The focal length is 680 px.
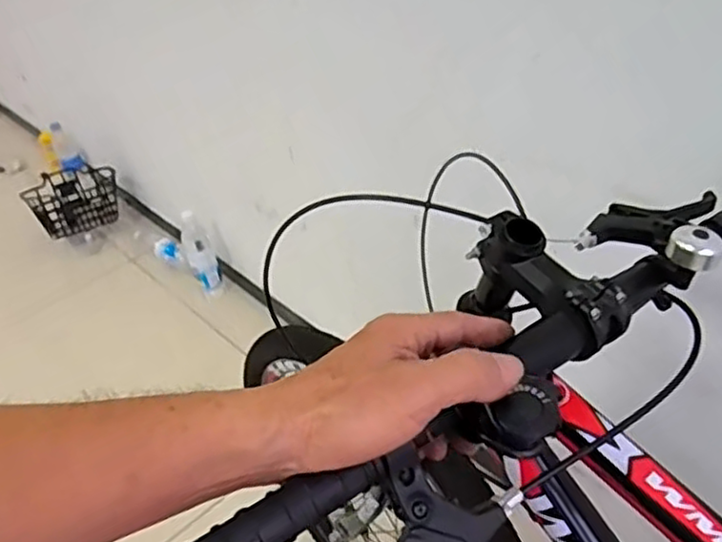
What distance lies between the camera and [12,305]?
190.9 cm

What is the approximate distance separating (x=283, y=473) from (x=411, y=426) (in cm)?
6.7

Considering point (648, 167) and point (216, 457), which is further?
point (648, 167)

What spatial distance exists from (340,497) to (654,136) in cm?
52.5

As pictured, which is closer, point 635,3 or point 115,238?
point 635,3

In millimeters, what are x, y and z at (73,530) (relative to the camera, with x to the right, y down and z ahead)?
(-125, 112, 297)

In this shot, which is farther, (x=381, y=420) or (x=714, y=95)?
(x=714, y=95)

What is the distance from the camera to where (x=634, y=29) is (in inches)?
25.47

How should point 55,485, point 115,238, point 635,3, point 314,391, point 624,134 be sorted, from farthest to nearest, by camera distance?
1. point 115,238
2. point 624,134
3. point 635,3
4. point 314,391
5. point 55,485

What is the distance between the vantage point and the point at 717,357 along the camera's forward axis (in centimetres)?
70.5

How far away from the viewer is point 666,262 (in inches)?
17.99

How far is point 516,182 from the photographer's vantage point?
0.78 meters

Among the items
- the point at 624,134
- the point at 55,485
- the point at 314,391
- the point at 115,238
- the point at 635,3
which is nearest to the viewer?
the point at 55,485

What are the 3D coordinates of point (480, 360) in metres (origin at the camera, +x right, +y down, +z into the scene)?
(0.060, 0.045, 0.337)

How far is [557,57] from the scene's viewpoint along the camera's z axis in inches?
27.26

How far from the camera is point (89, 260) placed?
6.257 ft

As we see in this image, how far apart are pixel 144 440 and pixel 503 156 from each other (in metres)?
0.57

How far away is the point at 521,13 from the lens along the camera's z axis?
68.2cm

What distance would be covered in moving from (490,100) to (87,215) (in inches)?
58.87

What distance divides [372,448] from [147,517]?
111 mm

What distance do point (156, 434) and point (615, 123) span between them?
0.58 meters

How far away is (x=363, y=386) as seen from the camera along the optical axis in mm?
321

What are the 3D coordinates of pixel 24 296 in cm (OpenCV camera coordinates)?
(-93.8, 7.0, 190.9)
